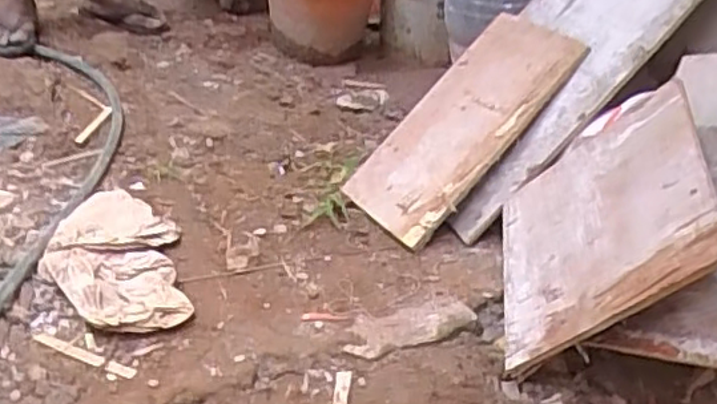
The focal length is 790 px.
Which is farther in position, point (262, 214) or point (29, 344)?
point (262, 214)

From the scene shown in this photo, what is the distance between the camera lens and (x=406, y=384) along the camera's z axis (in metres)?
1.062

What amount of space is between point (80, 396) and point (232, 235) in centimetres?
41.2

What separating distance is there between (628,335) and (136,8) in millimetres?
1860

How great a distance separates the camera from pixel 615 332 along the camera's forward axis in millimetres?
959

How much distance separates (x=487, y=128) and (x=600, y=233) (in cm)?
43.0

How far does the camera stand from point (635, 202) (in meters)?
0.999

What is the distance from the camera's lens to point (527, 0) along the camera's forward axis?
1578 mm

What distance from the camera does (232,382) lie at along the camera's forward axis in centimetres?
106.3

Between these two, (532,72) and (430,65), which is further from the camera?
(430,65)

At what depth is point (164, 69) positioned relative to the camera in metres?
2.078

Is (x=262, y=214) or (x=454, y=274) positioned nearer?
(x=454, y=274)

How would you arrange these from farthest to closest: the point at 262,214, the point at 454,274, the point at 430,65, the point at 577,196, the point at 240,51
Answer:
the point at 240,51
the point at 430,65
the point at 262,214
the point at 454,274
the point at 577,196

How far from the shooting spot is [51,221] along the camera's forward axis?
4.566 feet

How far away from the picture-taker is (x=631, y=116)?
3.717 ft

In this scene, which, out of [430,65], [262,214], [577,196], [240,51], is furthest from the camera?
[240,51]

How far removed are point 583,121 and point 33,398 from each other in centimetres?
90.9

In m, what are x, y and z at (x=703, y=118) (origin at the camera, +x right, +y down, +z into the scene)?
(0.489, -0.118, 1.133)

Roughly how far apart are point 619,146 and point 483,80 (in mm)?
357

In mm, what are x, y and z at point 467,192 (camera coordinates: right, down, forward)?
(185, -17, 1342)

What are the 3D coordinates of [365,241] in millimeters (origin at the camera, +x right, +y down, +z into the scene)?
(11, 68, 1364)

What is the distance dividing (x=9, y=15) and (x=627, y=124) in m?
1.780

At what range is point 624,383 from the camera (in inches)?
42.51
